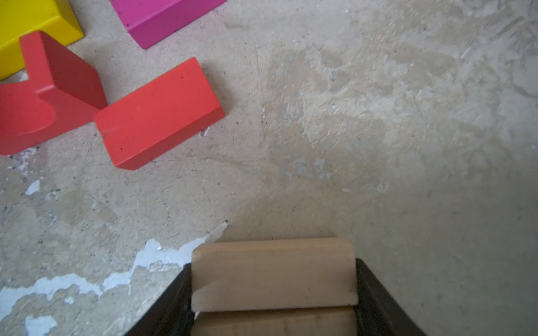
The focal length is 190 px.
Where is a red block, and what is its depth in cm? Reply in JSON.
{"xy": [172, 107], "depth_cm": 9.8}
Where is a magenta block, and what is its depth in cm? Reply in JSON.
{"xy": [152, 19], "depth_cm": 10.6}
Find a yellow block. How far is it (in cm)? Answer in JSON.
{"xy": [57, 22], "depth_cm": 10.7}
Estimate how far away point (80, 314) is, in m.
0.098
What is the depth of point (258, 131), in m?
0.111
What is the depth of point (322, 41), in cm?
11.8
